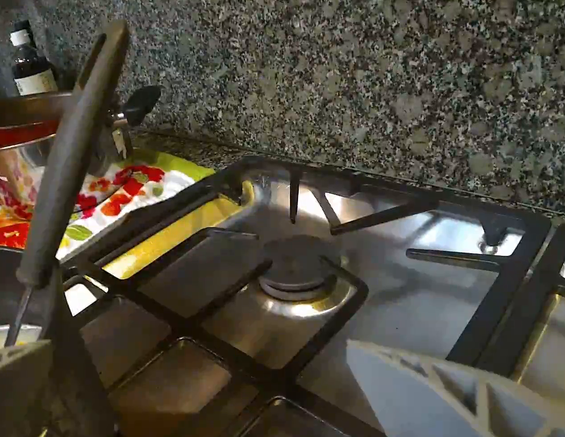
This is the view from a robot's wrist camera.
(1) Which one's further back, the spot at pixel [466, 215] or the spot at pixel [166, 81]?
1) the spot at pixel [166, 81]
2) the spot at pixel [466, 215]
Solution: 1
(2) Work out how far the spot at pixel [419, 172] is from the camera's viewpoint.
1) 0.465 m
2) 0.325 m
Solution: 1
(3) From where the camera is, is the spot at pixel [276, 61] the more distant one compared to the spot at pixel [17, 356]?
1) No
2) Yes
Solution: 2
(4) Depth estimate for the spot at pixel [521, 234], please.
1) 0.351 m
2) 0.634 m
3) 2.068 m
4) 1.145 m
Solution: 1
(5) Check whether the distance from the camera to the spot at pixel [68, 68] is below 0.38 m.
1) Yes
2) No
Solution: 2
